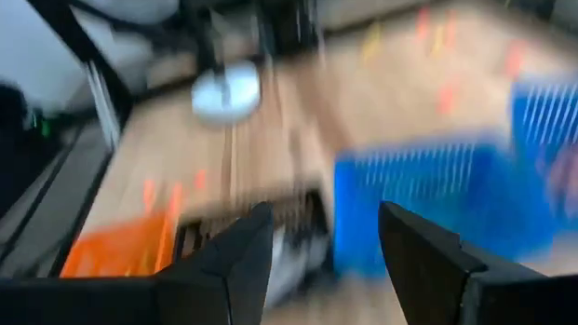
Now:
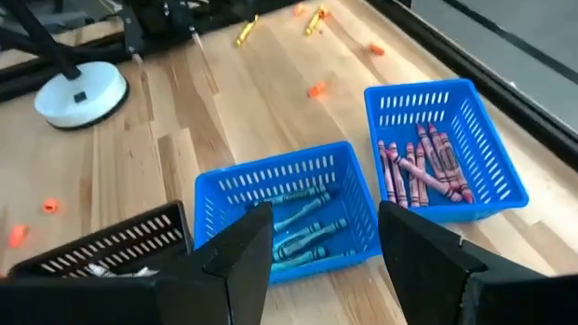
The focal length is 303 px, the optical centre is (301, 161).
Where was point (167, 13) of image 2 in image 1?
[298, 24]
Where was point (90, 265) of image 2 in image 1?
hidden
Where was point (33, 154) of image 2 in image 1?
[186, 138]
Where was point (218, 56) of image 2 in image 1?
[341, 64]
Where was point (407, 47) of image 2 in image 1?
[550, 53]
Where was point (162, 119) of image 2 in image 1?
[290, 116]
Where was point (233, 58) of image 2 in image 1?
[355, 65]
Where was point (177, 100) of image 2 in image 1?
[304, 100]
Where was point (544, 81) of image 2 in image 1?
out of view
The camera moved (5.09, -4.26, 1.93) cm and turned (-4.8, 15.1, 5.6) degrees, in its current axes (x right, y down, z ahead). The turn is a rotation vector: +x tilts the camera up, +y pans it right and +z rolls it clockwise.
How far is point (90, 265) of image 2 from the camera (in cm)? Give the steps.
Same point in image 1: hidden, so can't triangulate
Estimated depth ≈ 28.3 cm
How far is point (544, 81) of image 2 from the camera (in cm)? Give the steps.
Same point in image 1: out of view, so can't triangulate
Estimated depth ≈ 149.9 cm
